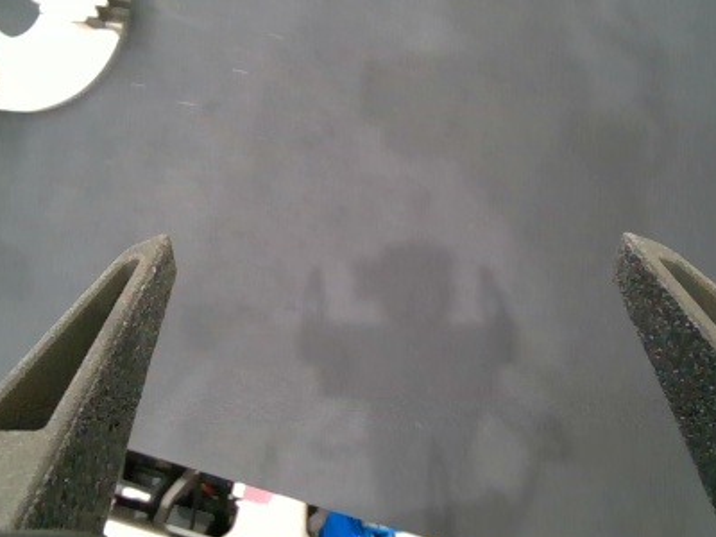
- Tell me how far into the scene the spot at pixel (709, 179) sits, measured from the camera. Round it.
- It's roughly 34cm from the lens.
- The spot at pixel (459, 459) is how far from the camera? Round it.
- That's 37cm.
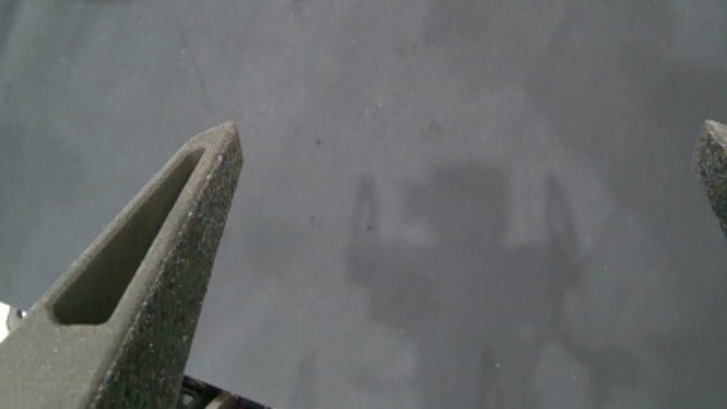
- Tell me how far into the scene the spot at pixel (402, 363) sits, measured from the camera. Round it.
- It's roughly 35cm from the lens.
- The spot at pixel (517, 230) is how far from the camera? Round it.
- That's 34cm.
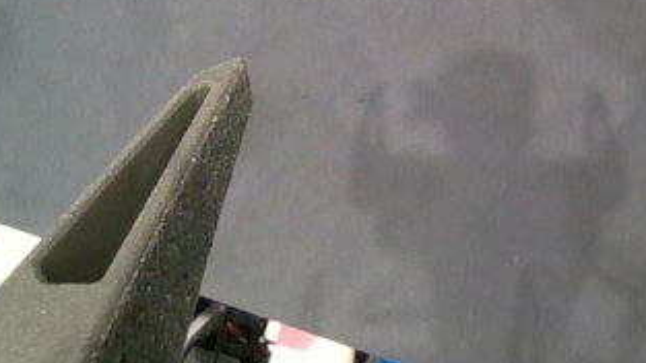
- Tell me how far into the scene the spot at pixel (141, 102) sits, measured from the camera. Round it.
- It's roughly 35cm from the lens.
- The spot at pixel (593, 153) is how far from the camera? Round it.
- That's 31cm.
